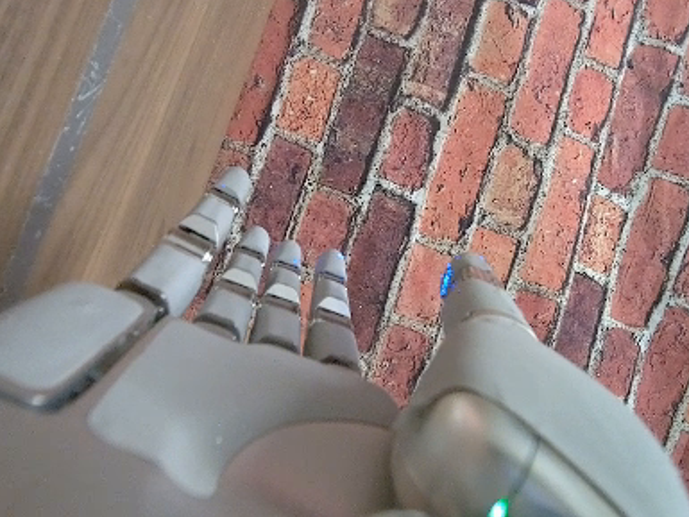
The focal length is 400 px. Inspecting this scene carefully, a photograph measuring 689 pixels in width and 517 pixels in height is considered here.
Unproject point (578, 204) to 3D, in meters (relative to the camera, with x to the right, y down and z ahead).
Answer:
(0.291, -0.062, 0.521)

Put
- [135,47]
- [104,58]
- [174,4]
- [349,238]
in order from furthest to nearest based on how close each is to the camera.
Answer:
1. [349,238]
2. [174,4]
3. [135,47]
4. [104,58]

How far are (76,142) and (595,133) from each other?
570 millimetres

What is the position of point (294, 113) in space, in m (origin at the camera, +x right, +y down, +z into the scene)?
(-0.062, -0.162, 0.475)

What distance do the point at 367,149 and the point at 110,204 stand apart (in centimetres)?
31.3

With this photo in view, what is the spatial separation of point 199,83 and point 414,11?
30.5 cm

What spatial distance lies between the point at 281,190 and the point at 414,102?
19.1 centimetres

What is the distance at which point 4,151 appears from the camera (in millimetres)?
151

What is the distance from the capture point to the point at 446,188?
1.633 feet

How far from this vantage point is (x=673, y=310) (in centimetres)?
53.7

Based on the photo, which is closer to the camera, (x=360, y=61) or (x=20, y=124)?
(x=20, y=124)

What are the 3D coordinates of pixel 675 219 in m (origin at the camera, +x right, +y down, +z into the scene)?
(0.416, -0.046, 0.537)

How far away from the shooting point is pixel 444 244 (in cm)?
49.8

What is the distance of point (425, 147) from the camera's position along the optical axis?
49.5 centimetres

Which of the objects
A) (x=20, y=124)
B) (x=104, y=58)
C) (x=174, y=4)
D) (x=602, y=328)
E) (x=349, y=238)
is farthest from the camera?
(x=602, y=328)

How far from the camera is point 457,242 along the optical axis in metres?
0.50

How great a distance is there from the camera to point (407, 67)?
1.618 feet

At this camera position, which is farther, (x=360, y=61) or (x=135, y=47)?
(x=360, y=61)

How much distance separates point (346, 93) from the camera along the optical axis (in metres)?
0.48

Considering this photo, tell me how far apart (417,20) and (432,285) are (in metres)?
0.30

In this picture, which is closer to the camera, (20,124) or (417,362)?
(20,124)

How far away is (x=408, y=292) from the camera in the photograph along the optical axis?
492 millimetres

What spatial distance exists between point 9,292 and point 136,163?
0.376 ft
